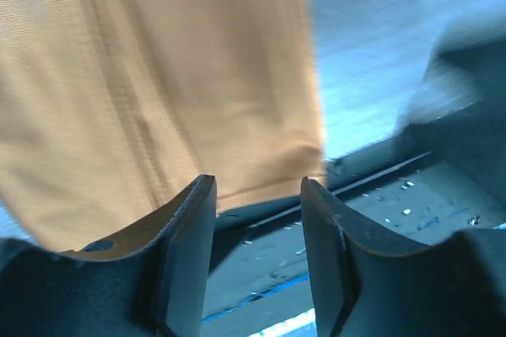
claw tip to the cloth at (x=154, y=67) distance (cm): 7
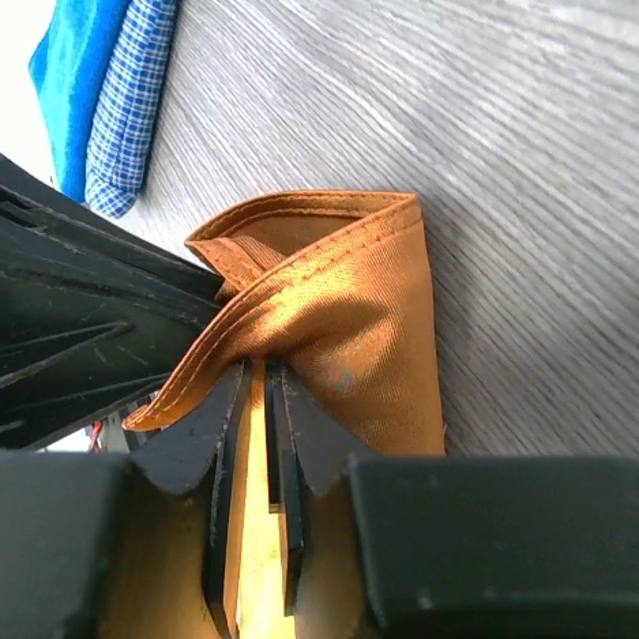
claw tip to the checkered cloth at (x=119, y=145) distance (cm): 21
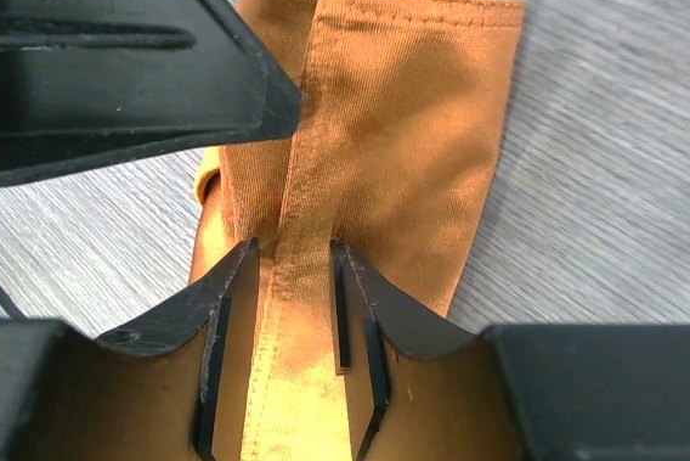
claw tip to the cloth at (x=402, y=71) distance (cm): 6
